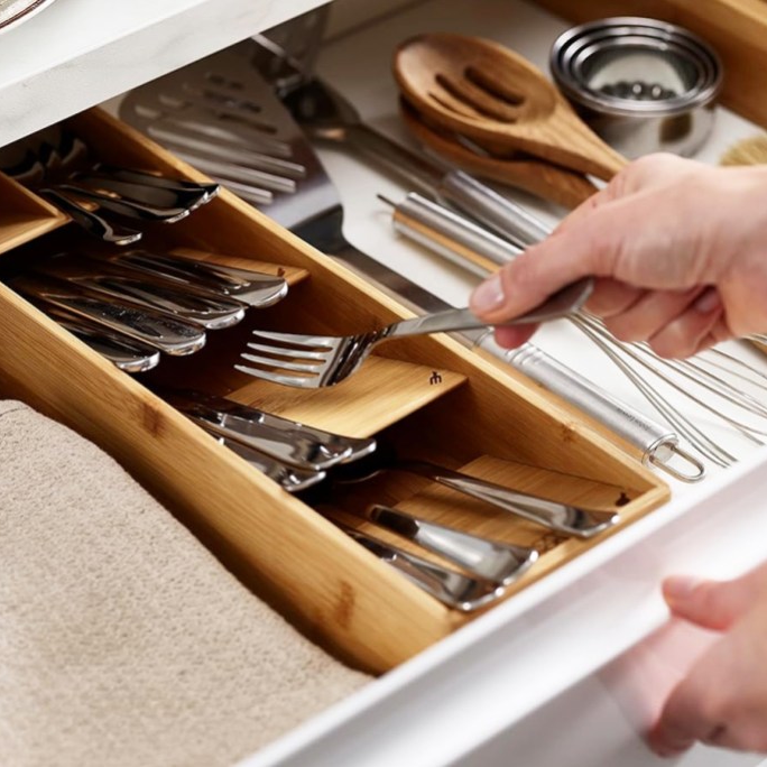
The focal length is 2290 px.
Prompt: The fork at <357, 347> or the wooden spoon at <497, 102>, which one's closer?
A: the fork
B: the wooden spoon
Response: A: the fork

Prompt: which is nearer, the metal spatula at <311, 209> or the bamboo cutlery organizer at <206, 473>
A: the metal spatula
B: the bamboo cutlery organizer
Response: B: the bamboo cutlery organizer

